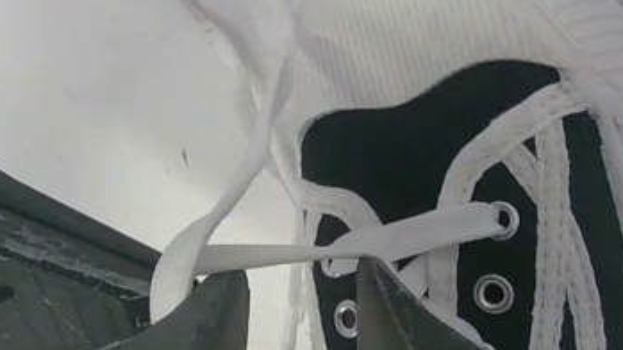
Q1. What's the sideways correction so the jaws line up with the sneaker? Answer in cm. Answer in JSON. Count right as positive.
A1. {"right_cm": 4}

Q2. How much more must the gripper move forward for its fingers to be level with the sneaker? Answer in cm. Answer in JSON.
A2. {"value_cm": 3}

